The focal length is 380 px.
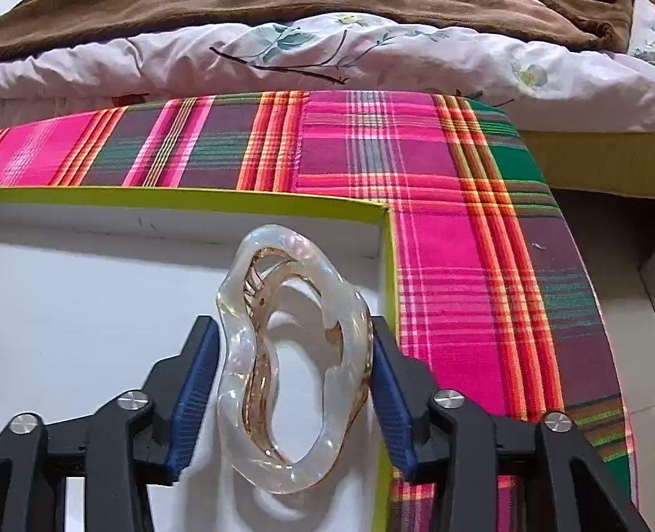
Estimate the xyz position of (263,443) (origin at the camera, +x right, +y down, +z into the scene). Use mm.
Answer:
(-18, 54, 105)

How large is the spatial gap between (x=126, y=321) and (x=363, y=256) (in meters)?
0.112

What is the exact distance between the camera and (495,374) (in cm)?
14.7

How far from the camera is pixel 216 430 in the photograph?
0.131 meters

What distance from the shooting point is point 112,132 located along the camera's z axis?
0.239 metres

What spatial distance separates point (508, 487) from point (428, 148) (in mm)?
193

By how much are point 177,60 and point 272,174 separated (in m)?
0.372

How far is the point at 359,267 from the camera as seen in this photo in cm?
16.9

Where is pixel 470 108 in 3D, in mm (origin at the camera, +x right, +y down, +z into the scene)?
(111, -116, 256)

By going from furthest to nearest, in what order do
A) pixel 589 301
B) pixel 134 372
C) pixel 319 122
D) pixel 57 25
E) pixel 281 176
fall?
1. pixel 57 25
2. pixel 319 122
3. pixel 281 176
4. pixel 589 301
5. pixel 134 372

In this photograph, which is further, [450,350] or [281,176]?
[281,176]

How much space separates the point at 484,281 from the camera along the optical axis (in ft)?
0.567

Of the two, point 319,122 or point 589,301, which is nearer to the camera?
point 589,301

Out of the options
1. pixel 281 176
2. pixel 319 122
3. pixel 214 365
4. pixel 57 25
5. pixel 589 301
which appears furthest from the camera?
pixel 57 25

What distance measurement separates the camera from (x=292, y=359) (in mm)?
150

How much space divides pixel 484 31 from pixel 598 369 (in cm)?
58.1

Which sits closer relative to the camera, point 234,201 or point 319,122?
point 234,201

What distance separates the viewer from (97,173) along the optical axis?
0.701 feet

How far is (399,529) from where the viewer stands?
0.371 ft

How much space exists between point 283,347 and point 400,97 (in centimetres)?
20.4

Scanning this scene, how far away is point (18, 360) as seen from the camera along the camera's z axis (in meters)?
0.136

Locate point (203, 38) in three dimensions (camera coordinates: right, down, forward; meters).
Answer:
(-0.169, -0.318, 0.445)
